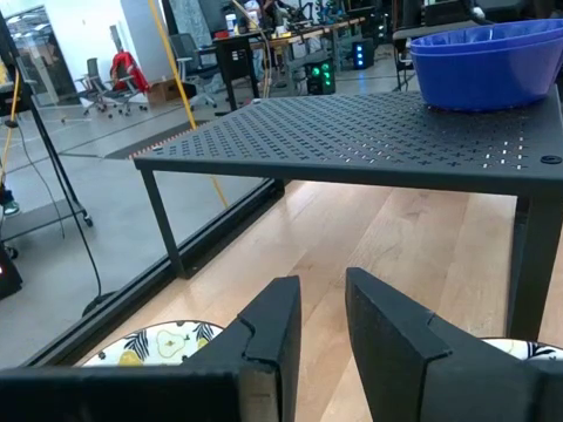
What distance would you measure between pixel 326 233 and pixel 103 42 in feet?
13.83

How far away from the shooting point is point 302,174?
0.838 ft

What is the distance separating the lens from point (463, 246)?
0.37m

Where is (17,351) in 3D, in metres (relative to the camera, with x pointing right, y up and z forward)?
(-1.068, -0.567, 1.515)

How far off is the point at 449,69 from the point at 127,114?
418.1cm

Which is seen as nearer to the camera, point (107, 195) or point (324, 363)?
point (324, 363)

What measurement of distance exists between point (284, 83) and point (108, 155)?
5.590 ft

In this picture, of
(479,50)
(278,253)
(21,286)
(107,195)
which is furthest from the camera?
(107,195)

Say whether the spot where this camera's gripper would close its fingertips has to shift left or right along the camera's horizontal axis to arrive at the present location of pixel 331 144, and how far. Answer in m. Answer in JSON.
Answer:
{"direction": "right", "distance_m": 0.027}

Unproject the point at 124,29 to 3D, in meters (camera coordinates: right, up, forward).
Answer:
(-1.559, 1.804, 3.775)

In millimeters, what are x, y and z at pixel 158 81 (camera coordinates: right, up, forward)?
(-1287, 1362, 3994)

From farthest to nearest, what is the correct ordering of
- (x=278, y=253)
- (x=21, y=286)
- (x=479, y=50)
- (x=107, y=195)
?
(x=107, y=195) → (x=21, y=286) → (x=278, y=253) → (x=479, y=50)

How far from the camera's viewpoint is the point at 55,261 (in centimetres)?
210.8

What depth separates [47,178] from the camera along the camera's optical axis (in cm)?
300.1

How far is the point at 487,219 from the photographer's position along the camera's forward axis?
40.2cm

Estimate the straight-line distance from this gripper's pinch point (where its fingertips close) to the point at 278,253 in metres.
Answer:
0.30

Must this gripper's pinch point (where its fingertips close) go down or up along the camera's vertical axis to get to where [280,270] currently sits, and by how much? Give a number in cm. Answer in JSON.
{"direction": "down", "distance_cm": 4.0}

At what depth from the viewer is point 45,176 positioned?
305.8 centimetres

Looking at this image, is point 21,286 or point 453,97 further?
point 21,286

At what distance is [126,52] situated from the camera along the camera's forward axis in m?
3.80

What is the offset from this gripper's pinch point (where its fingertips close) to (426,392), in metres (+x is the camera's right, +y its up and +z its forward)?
(0.012, -0.008, -0.052)

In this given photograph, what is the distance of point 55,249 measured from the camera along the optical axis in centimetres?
223.6

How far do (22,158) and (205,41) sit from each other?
1935 mm

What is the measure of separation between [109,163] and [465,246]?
3428mm

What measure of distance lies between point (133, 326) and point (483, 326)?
293 millimetres

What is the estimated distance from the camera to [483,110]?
0.29 meters
